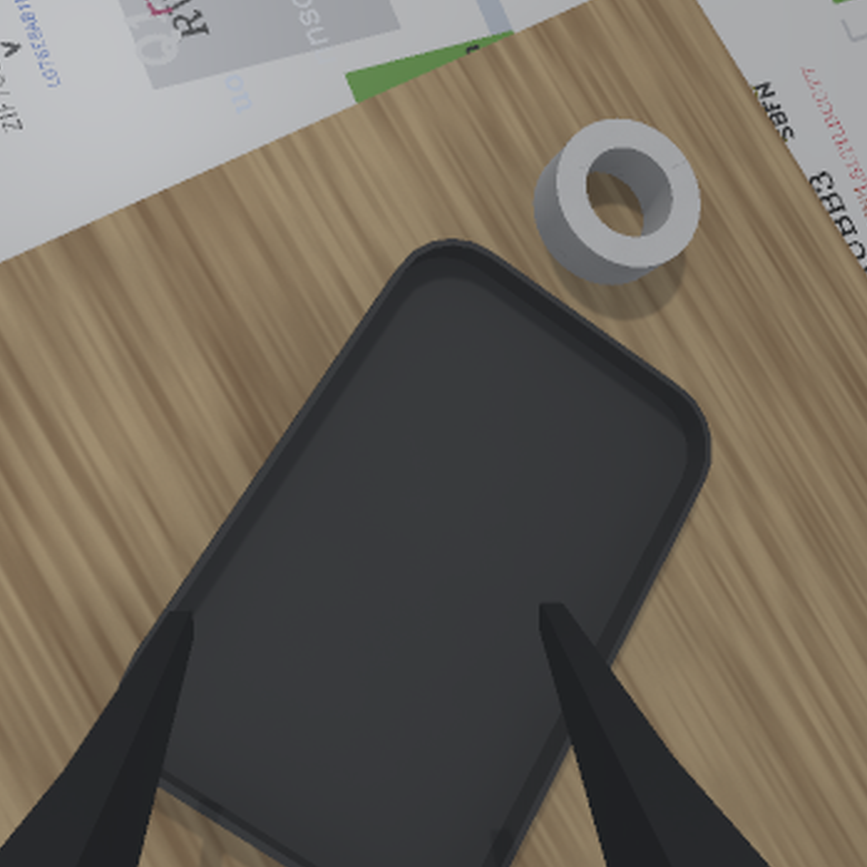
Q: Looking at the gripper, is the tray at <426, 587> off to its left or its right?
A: right
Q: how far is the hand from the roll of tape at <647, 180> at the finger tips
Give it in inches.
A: approx. 7.8 inches
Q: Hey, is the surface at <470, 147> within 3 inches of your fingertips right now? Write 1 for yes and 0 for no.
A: 0
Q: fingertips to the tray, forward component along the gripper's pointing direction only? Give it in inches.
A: approx. 3.0 inches
